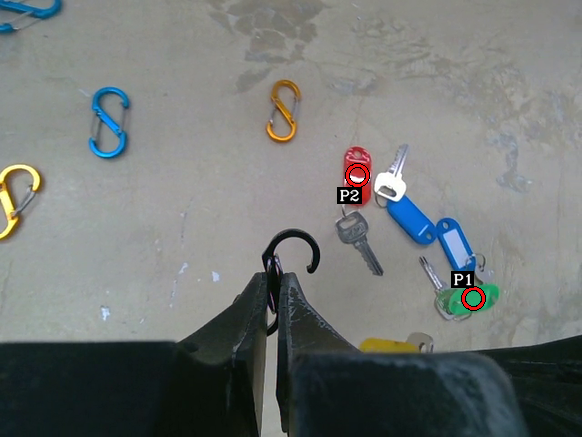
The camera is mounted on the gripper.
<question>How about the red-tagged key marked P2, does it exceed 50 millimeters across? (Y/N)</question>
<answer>N</answer>
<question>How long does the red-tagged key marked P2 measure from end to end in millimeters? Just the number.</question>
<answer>49</answer>
